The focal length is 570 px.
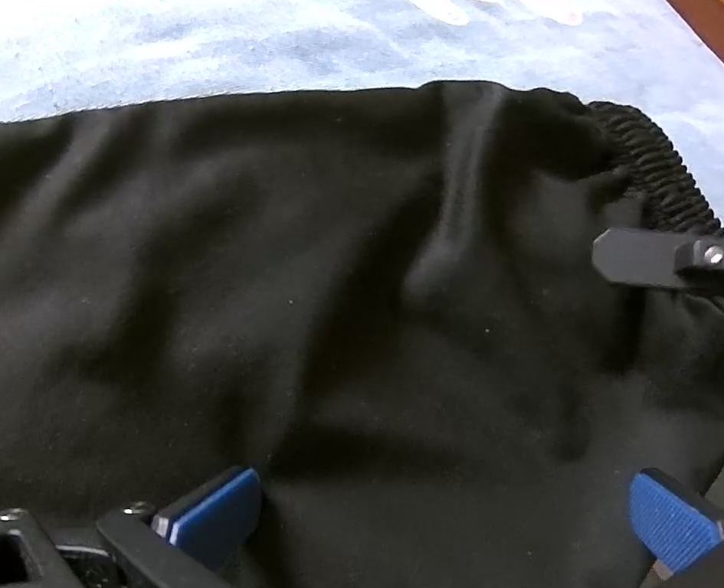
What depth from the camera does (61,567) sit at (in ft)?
0.238

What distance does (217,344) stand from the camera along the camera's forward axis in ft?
0.517

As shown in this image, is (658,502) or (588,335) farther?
(588,335)

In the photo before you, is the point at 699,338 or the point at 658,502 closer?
the point at 658,502

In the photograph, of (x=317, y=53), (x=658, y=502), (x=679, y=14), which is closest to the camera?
(x=658, y=502)

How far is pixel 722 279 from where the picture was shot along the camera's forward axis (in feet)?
0.467

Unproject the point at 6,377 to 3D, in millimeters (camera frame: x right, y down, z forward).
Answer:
(-98, 20, 132)

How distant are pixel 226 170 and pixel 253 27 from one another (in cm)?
10.6

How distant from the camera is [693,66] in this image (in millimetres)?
450

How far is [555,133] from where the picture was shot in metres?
0.211

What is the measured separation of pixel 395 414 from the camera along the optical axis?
169 millimetres

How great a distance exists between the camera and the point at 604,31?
0.396m

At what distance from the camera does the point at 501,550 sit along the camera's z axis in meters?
0.161

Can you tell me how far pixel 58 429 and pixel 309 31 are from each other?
20.9 cm

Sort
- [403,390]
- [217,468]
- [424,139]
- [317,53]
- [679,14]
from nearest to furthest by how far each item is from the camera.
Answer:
[217,468] < [403,390] < [424,139] < [317,53] < [679,14]

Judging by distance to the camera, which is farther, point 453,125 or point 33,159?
point 453,125

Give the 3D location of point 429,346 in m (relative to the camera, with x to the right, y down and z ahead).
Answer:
(0.022, 0.017, 0.182)

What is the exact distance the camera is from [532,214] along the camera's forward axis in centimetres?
20.1

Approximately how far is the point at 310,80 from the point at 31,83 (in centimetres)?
12.0

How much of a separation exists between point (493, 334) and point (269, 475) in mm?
88

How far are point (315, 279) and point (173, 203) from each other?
0.167 ft

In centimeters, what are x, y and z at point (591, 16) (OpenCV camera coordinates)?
(17.9, -23.3, 40.0)

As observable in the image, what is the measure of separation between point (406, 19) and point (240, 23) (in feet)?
0.322
